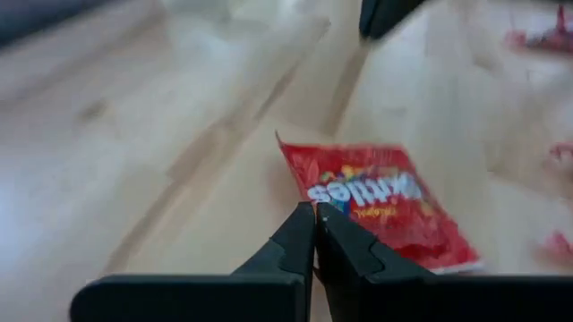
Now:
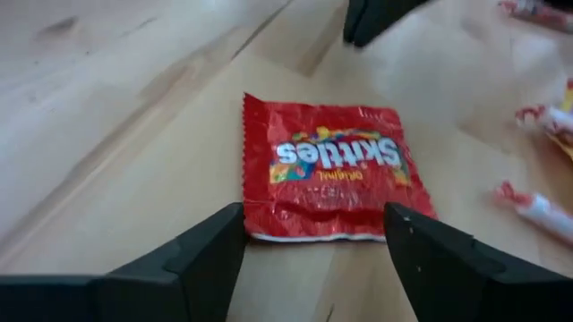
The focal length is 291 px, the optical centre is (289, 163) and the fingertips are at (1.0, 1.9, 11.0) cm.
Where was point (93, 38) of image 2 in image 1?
[123, 118]
